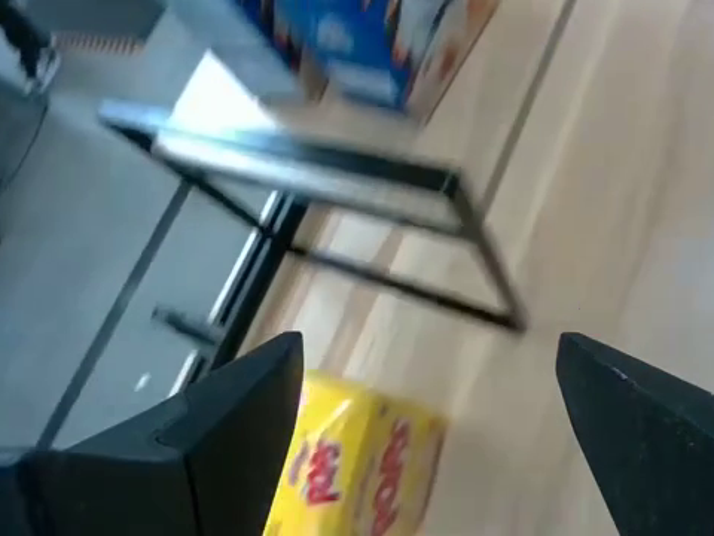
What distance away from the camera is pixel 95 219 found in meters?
1.993

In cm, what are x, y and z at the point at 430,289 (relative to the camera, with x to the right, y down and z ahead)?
(5.2, 1.5, 33.3)

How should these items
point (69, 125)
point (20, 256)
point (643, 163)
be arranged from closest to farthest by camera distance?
1. point (643, 163)
2. point (20, 256)
3. point (69, 125)

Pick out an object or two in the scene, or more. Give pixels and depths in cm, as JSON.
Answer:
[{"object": "yellow box", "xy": [353, 445], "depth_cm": 19.2}]

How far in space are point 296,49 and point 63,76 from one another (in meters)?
2.989

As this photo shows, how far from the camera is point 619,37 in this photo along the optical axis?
0.339m

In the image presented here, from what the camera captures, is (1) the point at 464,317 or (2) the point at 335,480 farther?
(1) the point at 464,317

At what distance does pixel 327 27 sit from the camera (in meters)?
0.182

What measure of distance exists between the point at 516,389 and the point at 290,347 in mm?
223

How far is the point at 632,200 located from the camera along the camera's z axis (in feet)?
0.959

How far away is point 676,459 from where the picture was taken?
6.6 centimetres

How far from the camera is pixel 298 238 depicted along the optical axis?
0.403m

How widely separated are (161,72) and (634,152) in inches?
91.73

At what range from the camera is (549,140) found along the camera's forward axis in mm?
334

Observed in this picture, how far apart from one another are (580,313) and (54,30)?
10.748 ft

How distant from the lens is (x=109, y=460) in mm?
47

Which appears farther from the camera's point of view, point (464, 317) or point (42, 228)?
point (42, 228)

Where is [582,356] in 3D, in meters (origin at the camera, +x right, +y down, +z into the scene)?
(0.045, 0.018, 0.092)
